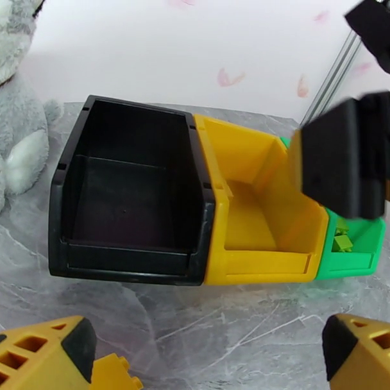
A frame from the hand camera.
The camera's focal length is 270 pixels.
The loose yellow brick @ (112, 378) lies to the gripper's left.
